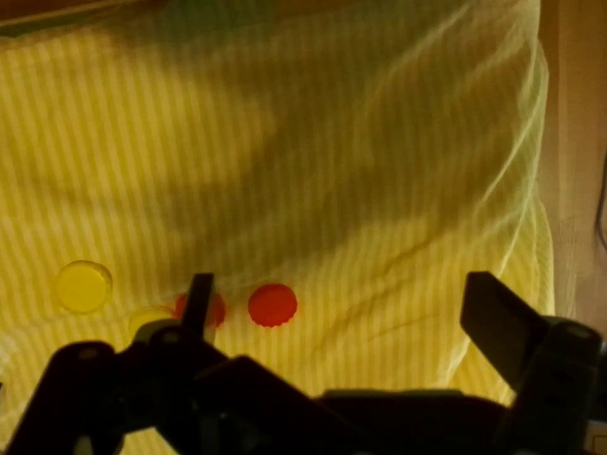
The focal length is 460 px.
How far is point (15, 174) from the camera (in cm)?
25.7
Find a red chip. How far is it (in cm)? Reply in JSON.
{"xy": [274, 302], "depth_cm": 29.4}
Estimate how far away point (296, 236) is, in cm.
28.1
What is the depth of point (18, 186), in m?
0.259
